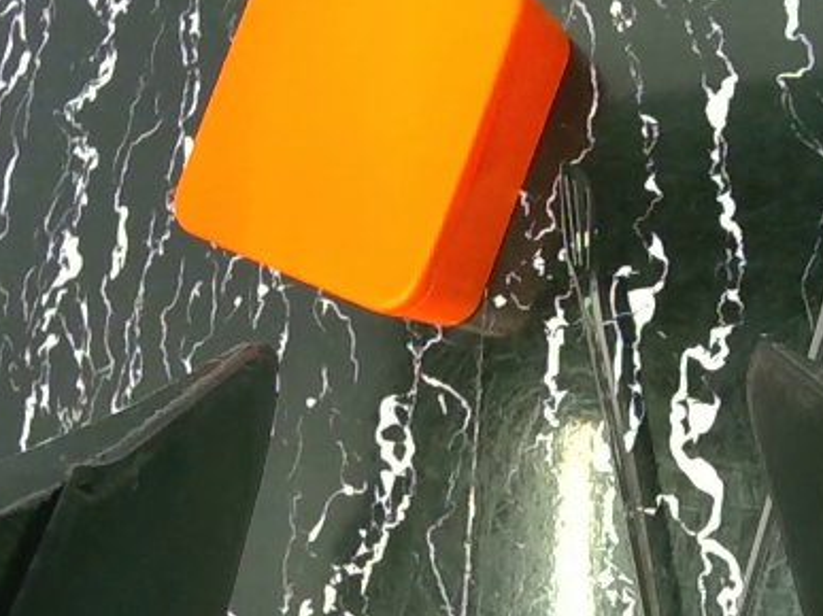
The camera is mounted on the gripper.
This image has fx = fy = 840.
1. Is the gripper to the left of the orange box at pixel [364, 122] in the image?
No.
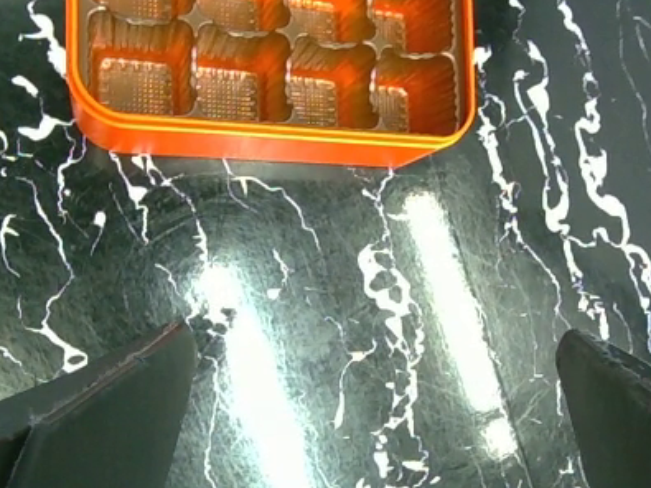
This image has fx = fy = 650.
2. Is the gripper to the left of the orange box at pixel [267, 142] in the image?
No.
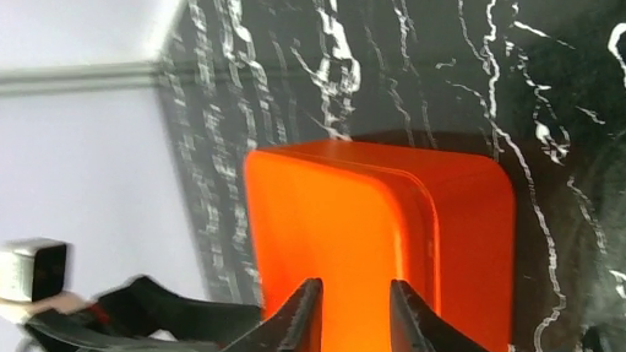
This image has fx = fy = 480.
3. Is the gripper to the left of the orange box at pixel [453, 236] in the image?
Yes.
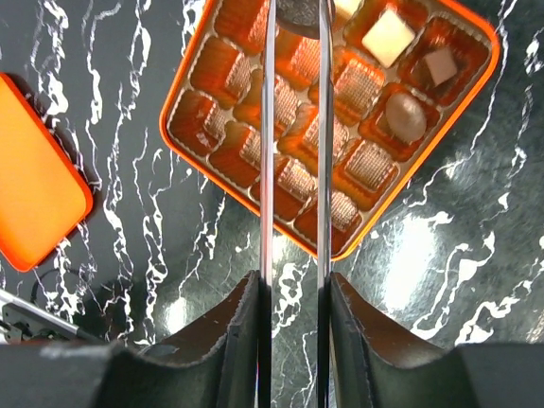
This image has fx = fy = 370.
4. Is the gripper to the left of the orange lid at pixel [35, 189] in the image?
No.
